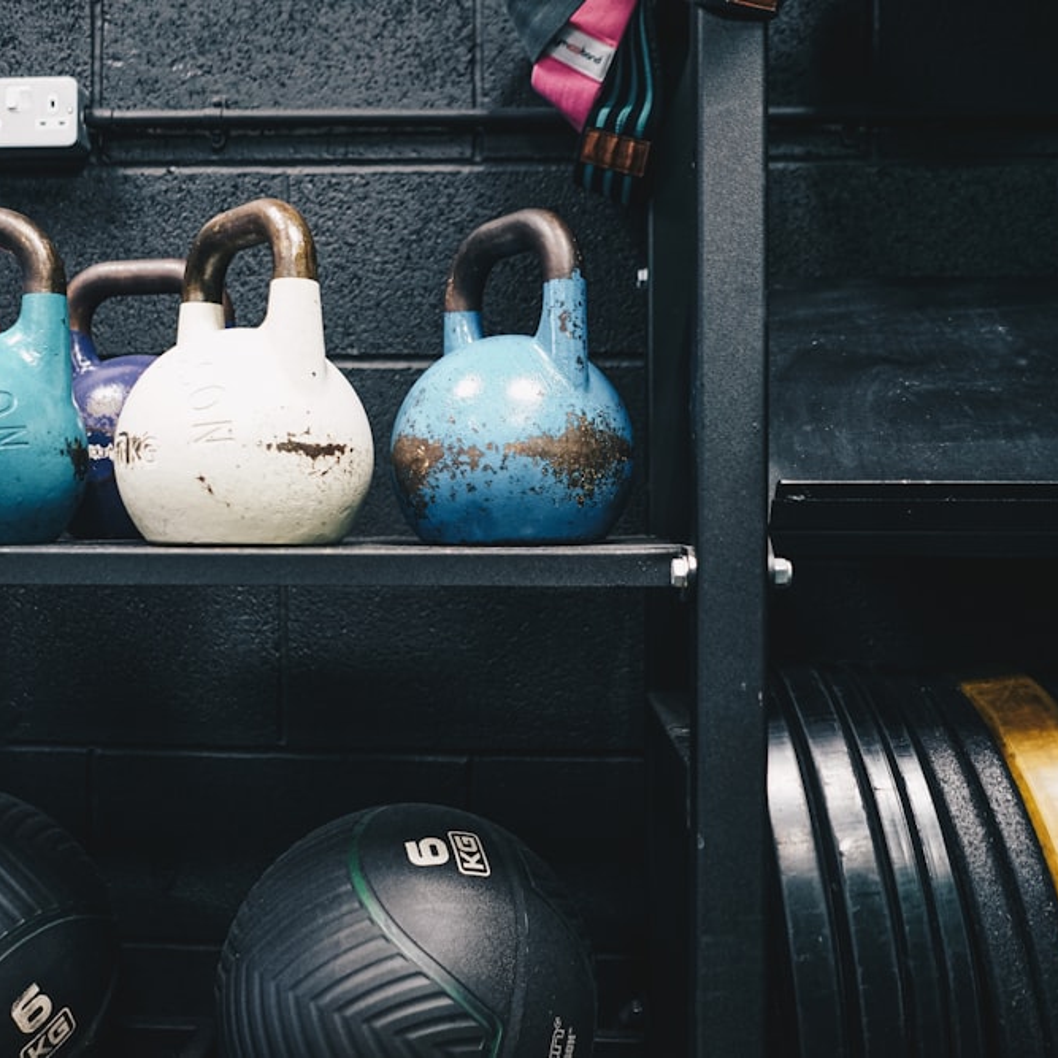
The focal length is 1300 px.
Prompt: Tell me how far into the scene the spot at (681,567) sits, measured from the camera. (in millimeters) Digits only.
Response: 999

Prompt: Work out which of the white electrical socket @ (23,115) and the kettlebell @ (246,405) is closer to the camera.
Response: kettlebell

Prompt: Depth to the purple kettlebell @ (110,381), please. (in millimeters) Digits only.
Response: 1274

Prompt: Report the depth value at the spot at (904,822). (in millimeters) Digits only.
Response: 1081

